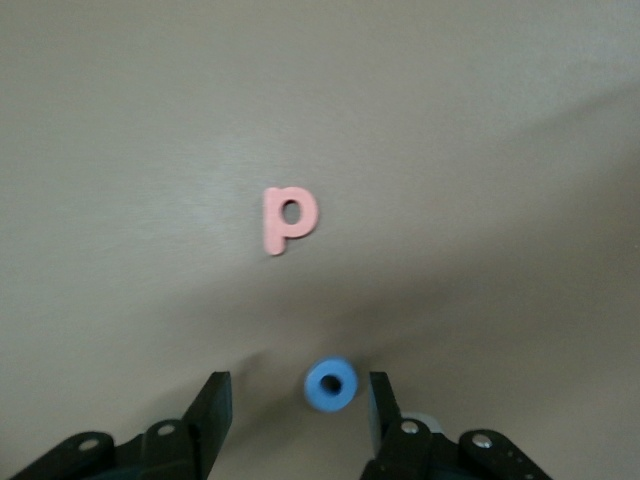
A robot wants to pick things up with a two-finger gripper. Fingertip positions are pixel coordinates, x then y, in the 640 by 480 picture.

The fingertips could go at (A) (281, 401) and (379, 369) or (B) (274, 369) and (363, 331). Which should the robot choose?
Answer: A

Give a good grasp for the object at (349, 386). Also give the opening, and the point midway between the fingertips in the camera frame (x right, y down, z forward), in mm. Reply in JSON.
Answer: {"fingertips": [[284, 397], [374, 364]], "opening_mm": 48, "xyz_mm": [3, 68, 193]}

